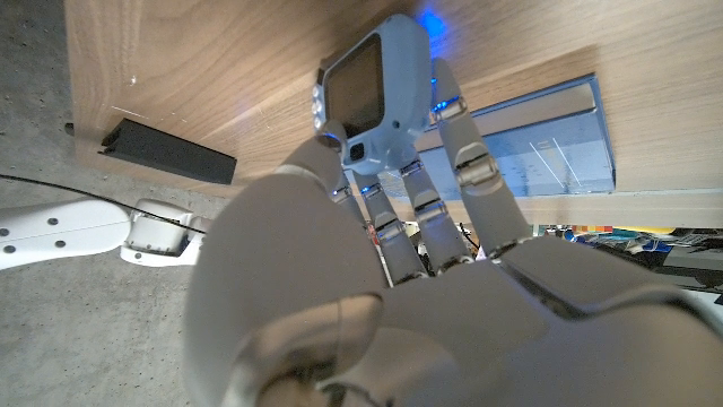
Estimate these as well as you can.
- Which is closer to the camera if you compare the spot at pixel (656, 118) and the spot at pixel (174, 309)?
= spot at pixel (656, 118)
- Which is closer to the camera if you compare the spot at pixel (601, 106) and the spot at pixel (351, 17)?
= spot at pixel (351, 17)
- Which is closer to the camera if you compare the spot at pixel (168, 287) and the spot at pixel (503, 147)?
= spot at pixel (503, 147)
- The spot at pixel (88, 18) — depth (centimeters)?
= 14.2
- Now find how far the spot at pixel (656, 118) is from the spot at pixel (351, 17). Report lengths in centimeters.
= 20.7
